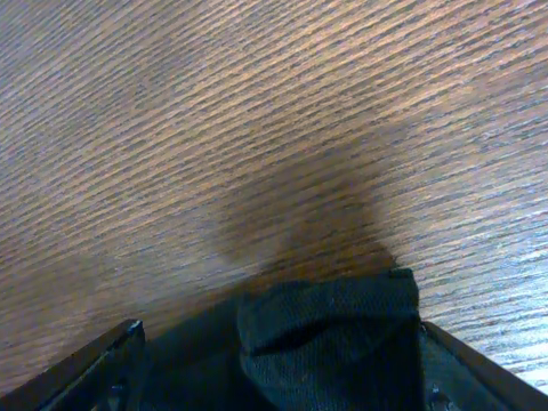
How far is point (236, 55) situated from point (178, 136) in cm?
2.9

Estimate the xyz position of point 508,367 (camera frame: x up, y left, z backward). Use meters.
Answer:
(-0.041, -0.059, -0.093)

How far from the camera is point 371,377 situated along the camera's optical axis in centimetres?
9.7

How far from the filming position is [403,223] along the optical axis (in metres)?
0.10

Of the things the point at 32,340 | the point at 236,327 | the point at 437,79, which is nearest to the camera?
the point at 437,79

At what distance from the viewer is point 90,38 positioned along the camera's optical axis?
0.376 feet

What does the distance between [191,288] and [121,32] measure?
81 mm

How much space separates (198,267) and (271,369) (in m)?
0.04

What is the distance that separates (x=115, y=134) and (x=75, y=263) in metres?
0.05

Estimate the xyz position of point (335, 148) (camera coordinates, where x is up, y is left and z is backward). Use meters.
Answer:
(0.015, -0.016, -0.098)

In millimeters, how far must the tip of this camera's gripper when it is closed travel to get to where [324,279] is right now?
21

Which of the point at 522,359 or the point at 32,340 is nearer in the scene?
the point at 522,359

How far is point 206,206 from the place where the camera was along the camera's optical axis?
111 millimetres

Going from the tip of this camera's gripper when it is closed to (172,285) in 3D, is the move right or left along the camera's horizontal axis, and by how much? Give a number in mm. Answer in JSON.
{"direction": "left", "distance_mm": 32}

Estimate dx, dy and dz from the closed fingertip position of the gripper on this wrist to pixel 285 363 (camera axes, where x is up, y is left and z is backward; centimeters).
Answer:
(-0.8, -0.3, -0.4)

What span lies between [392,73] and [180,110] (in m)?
0.06

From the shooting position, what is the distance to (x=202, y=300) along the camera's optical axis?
115mm

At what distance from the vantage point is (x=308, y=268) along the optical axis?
0.10 metres

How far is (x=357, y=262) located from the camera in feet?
0.33

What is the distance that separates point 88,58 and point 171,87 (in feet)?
0.10

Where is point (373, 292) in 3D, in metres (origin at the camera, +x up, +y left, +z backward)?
(-0.023, -0.026, -0.096)

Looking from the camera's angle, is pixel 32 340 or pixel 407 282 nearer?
pixel 407 282

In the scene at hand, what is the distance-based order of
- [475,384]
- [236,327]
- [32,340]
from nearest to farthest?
[475,384] < [236,327] < [32,340]

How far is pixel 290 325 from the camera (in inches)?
3.87

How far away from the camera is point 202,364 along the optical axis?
11.7cm

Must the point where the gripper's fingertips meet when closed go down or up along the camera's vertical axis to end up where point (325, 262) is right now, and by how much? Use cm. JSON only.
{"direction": "up", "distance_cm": 1.9}

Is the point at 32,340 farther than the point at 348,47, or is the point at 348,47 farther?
the point at 32,340
